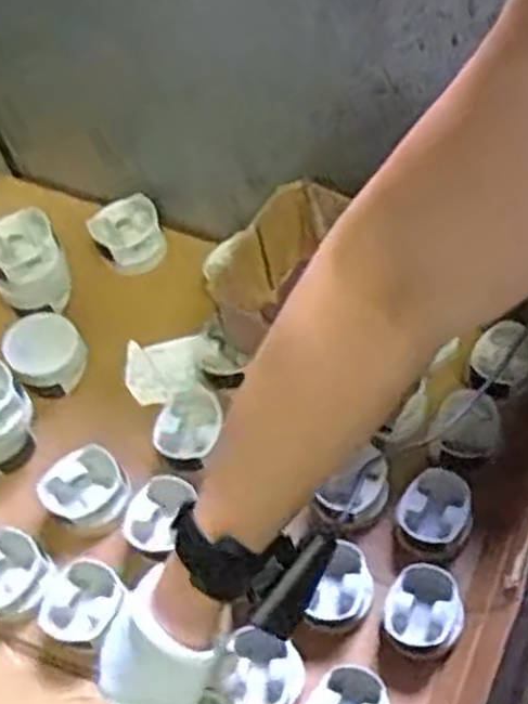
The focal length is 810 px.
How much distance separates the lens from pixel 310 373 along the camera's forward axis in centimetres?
40.2

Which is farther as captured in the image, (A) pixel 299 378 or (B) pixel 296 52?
(B) pixel 296 52

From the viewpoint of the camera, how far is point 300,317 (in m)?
0.40

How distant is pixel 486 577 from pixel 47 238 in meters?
0.57

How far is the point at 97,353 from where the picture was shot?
958 millimetres

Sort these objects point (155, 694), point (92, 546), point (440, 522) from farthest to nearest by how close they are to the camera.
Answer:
point (92, 546), point (440, 522), point (155, 694)

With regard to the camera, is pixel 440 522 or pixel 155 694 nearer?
pixel 155 694

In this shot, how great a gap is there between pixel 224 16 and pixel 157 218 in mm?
302

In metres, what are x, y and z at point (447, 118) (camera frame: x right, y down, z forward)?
(0.064, -0.077, 0.294)

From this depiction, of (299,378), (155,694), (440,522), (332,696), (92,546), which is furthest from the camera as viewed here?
(92,546)

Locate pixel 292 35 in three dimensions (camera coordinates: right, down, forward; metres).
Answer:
(0.028, -0.240, 0.707)

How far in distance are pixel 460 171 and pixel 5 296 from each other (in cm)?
71.3

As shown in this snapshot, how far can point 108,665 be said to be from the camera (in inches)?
19.46

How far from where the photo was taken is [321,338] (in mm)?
397

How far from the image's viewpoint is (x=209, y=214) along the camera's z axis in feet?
3.23

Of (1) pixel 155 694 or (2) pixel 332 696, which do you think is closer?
(1) pixel 155 694

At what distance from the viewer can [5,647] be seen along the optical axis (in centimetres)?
75.7

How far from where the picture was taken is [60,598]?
0.74 m

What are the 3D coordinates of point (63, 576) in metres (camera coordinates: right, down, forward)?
(-0.181, 0.208, 0.749)

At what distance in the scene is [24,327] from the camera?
889mm

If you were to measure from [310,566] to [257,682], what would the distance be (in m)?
0.30

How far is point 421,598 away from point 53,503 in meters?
0.37

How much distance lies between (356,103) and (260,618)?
1.530 ft
